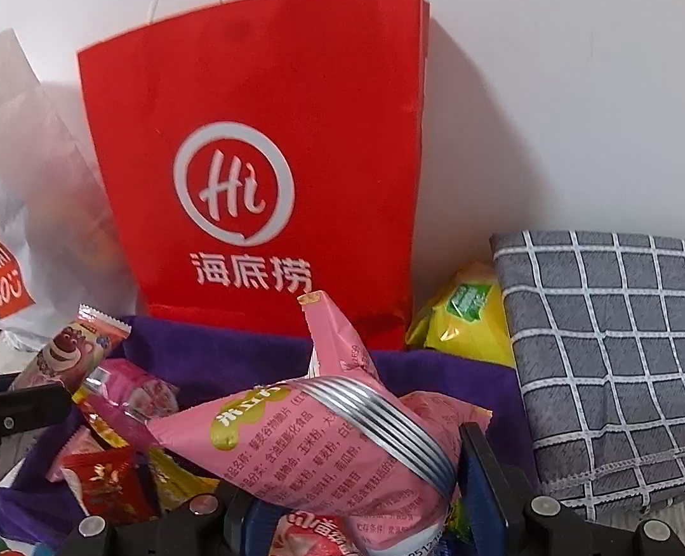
The 3D distance between the yellow-green snack bag at column 463, row 319 and the small red packet at column 107, row 484 comes to 265 mm.
Of the small red packet at column 107, row 484 and the yellow-green snack bag at column 463, row 319, the one farther from the camera is the yellow-green snack bag.
From where the picture was taken, the spot at pixel column 590, row 56 is about 232 mm away.
The estimated depth of the folded grey checked cloth at column 640, row 357 from the camera is 235 mm.
Between the puffy pink snack pouch at column 317, row 446 and the spot at pixel column 518, row 118, the one more in the foreground is the puffy pink snack pouch at column 317, row 446.
